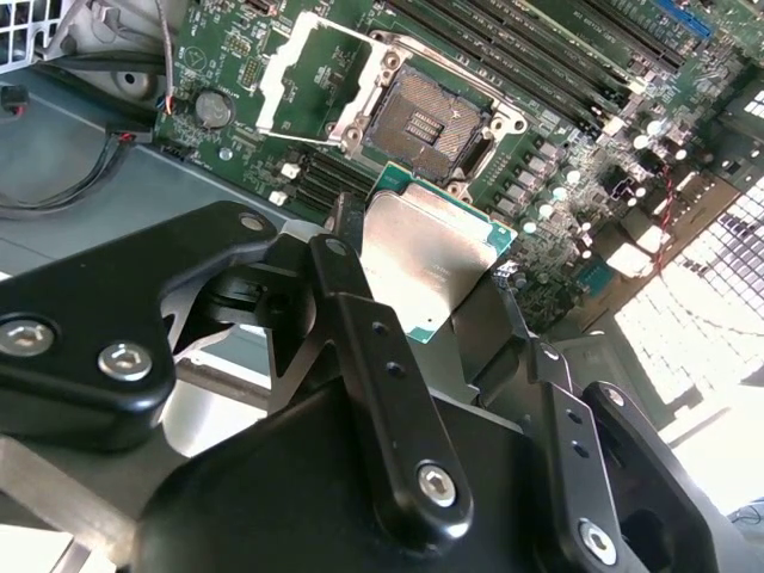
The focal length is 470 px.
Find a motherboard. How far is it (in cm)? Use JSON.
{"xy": [527, 122], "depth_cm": 27.4}
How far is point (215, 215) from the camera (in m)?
0.099
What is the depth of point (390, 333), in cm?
8.6
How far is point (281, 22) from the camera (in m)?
0.250
